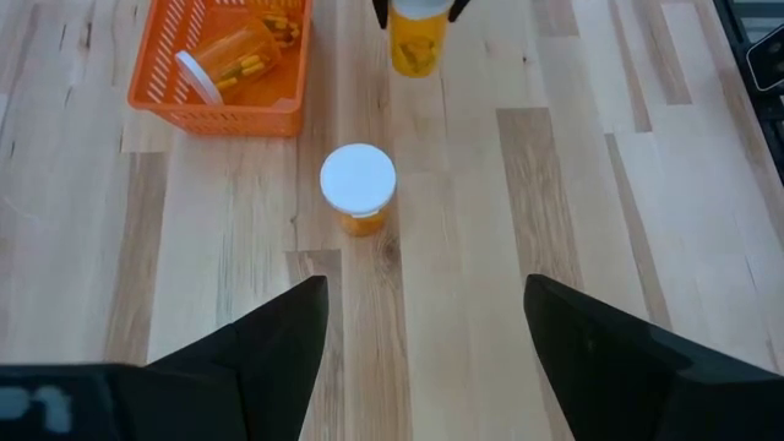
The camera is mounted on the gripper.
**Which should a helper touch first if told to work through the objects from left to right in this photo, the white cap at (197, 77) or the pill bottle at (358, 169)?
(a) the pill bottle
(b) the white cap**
b

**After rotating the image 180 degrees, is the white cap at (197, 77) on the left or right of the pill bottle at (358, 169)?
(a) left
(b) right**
b

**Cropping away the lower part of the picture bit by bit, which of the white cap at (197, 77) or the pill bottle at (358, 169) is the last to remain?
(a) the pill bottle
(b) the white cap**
b

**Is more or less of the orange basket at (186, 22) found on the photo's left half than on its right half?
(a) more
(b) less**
a

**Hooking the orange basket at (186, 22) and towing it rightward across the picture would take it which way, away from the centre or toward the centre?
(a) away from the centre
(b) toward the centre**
b

